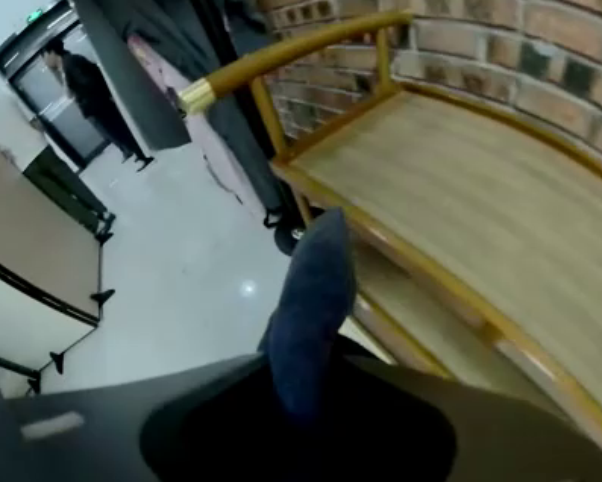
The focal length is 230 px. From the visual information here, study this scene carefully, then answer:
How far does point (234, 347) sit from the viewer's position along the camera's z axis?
31.89 inches

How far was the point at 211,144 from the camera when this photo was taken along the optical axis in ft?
2.08

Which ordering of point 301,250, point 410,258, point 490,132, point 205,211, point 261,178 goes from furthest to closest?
1. point 205,211
2. point 261,178
3. point 490,132
4. point 410,258
5. point 301,250

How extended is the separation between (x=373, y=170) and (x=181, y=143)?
418 mm

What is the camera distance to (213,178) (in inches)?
63.00

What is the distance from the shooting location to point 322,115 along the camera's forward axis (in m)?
0.70

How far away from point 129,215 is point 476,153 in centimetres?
222.0

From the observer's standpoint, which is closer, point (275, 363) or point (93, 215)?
point (275, 363)

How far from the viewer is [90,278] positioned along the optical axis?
3.976ft

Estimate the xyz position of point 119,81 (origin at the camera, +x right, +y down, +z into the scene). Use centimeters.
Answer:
(-36.0, -32.3, 32.9)

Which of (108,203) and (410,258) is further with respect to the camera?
(108,203)

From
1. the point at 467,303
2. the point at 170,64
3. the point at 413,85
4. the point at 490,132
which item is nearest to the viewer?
the point at 467,303

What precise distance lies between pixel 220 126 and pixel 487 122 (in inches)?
24.42

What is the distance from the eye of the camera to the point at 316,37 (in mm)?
229

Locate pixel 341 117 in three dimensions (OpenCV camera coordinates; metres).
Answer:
(0.063, -0.189, 0.324)

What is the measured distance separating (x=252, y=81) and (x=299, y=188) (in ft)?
0.45

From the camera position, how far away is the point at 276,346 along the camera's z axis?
9.1 cm

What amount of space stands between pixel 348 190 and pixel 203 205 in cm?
137.7

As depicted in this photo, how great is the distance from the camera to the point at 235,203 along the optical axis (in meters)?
1.34

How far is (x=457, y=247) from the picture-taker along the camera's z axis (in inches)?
6.97

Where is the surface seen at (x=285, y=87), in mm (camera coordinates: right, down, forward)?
(-53, -556, 740)

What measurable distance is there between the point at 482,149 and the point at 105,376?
1586mm
